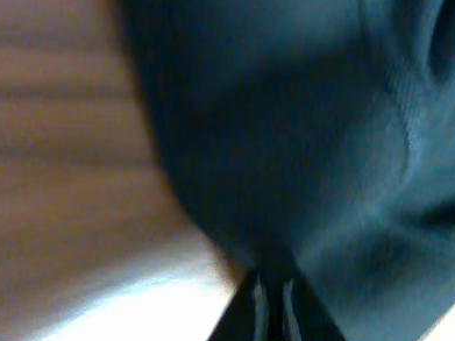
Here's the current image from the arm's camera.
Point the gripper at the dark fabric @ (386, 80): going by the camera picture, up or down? up
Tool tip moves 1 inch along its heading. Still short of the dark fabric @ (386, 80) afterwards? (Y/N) Y
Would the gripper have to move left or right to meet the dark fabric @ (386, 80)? right
